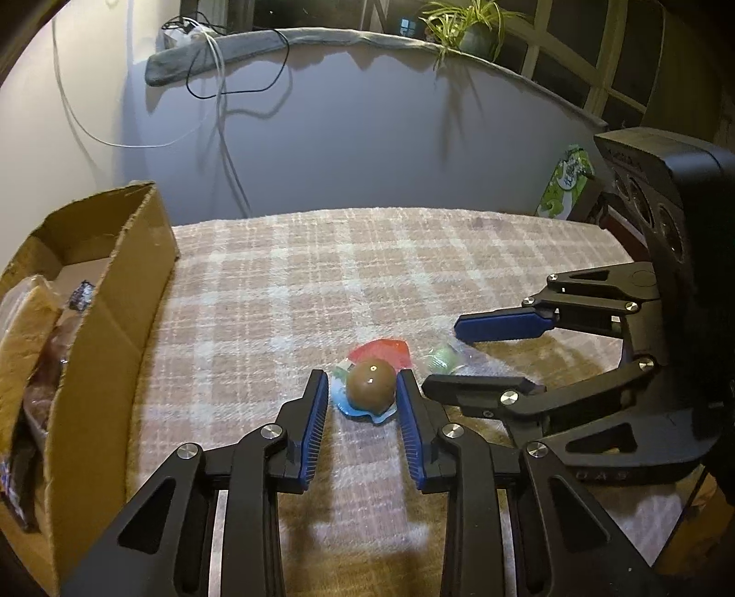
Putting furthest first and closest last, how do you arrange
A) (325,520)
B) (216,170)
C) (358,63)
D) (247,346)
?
(216,170), (358,63), (247,346), (325,520)

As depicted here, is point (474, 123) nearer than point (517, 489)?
No

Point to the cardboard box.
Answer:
(115,294)

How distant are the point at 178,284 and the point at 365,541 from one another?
0.194m

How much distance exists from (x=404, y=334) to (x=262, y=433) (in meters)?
0.111

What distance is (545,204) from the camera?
0.746m

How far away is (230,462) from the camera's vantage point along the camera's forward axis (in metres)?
0.064

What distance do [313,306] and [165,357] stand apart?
9.9 centimetres

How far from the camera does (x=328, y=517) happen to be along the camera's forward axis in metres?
0.100

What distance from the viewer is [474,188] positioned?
71.5 cm

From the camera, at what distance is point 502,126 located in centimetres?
56.4

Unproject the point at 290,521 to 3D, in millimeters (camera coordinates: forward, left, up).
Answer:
(96, 32, -97)

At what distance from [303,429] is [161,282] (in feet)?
0.501

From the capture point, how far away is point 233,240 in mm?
203

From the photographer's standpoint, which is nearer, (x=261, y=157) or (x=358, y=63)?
(x=358, y=63)

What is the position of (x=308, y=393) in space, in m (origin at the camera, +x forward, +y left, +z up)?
(0.101, 0.020, -0.033)

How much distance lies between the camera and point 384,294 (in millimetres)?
187

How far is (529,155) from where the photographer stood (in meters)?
0.642
